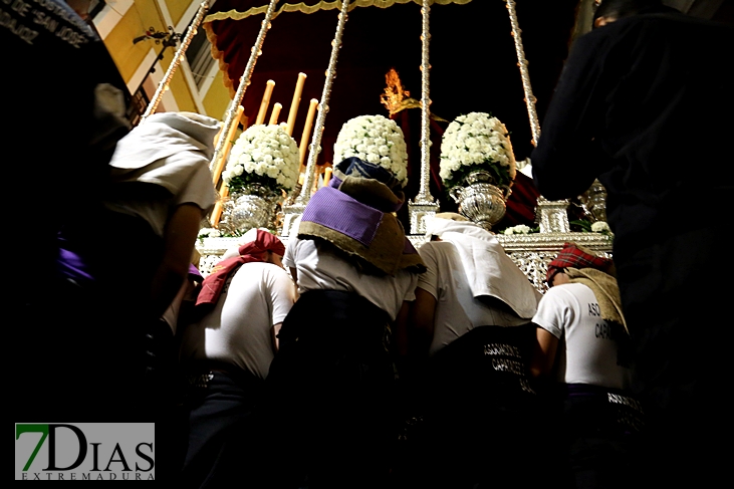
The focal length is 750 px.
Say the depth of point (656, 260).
2.14 m
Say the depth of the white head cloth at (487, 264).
3.00 m
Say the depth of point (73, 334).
2.13 m
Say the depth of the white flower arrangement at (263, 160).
4.00 m
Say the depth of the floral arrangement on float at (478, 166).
3.94 m
